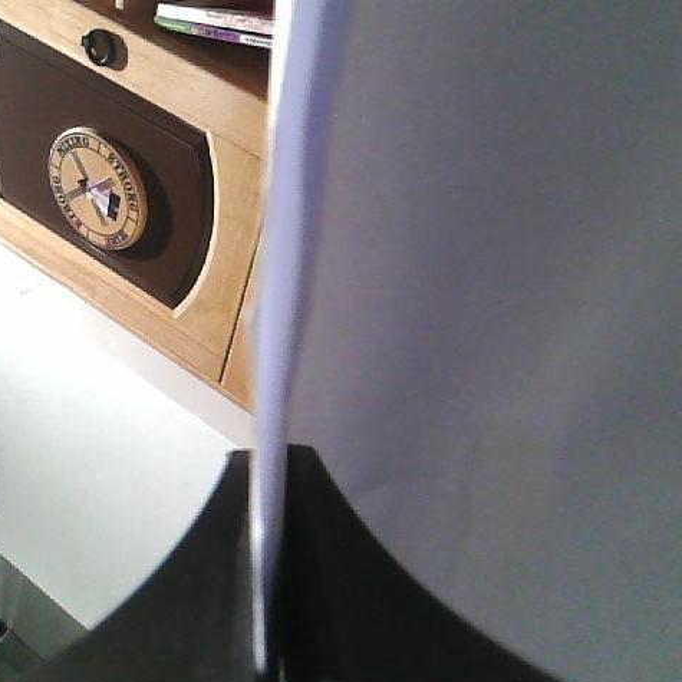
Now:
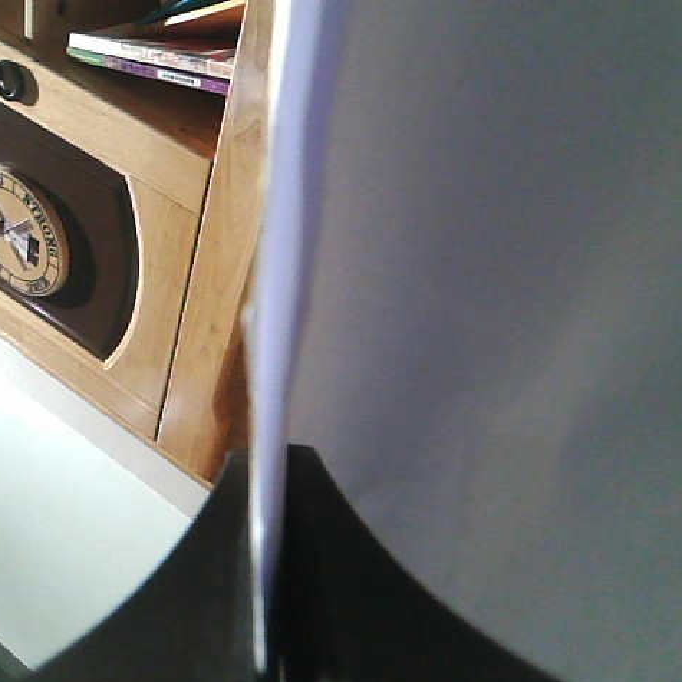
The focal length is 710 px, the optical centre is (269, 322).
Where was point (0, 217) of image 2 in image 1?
[83, 176]
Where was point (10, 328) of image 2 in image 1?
[83, 282]
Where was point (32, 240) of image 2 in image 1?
[113, 196]
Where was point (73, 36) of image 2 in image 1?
[161, 6]
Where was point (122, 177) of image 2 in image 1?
[203, 133]
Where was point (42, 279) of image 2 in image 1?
[120, 232]
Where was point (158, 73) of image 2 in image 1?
[241, 38]
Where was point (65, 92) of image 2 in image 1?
[153, 57]
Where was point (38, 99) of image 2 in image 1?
[127, 64]
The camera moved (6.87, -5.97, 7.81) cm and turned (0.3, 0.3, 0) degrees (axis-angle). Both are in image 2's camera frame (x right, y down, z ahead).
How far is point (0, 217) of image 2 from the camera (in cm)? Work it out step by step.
Same point in image 1: (83, 176)
Lens distortion: small
With the camera's turn undone = (83, 176) rotated by (-0.3, -0.3, 0) degrees = (79, 180)
Shift in x = 79 - 0 = 79 px
Pixels from centre = 79 - 269 = -190 px
Depth = (focal length * move right - pixels from centre * move ahead) / shift = (710 * 6.87 - (-190) * 7.81) / 79 = (4877.7 - (-1483.9)) / 79 = 6361.6 / 79 = 80.5 cm
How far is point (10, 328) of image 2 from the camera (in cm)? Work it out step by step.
Same point in image 1: (83, 282)
Lens distortion: small
With the camera's turn undone = (83, 282) rotated by (-0.3, -0.3, 0) degrees = (79, 286)
Shift in x = 79 - 10 = 69 px
Pixels from centre = 79 - 269 = -190 px
Depth = (focal length * move right - pixels from centre * move ahead) / shift = (710 * 6.87 - (-190) * 7.81) / 69 = (4877.7 - (-1483.9)) / 69 = 6361.6 / 69 = 92.2 cm
